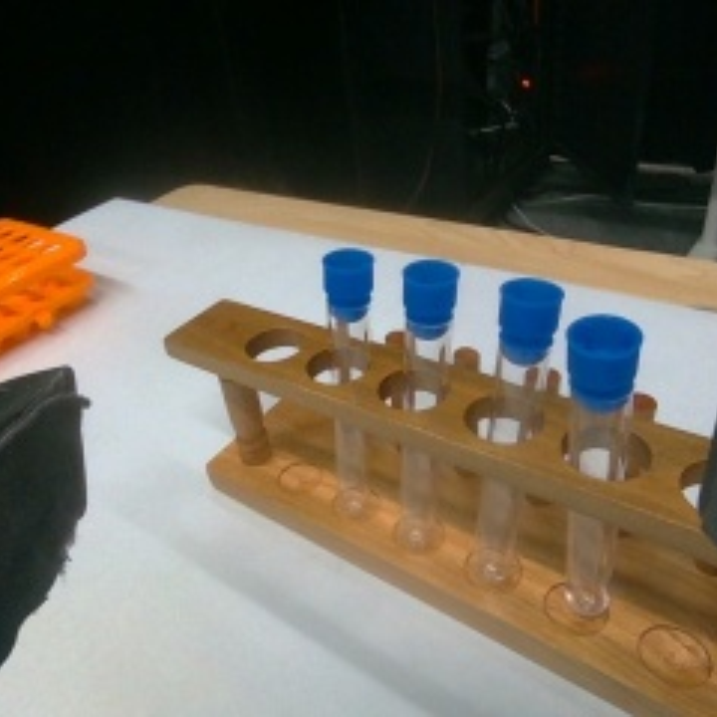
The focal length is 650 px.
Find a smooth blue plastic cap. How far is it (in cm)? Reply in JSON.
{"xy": [351, 261], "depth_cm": 20.1}
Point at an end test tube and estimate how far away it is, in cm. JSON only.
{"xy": [428, 276], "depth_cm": 18.4}
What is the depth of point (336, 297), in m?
0.202
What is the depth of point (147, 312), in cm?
45.8
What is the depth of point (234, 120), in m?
1.683
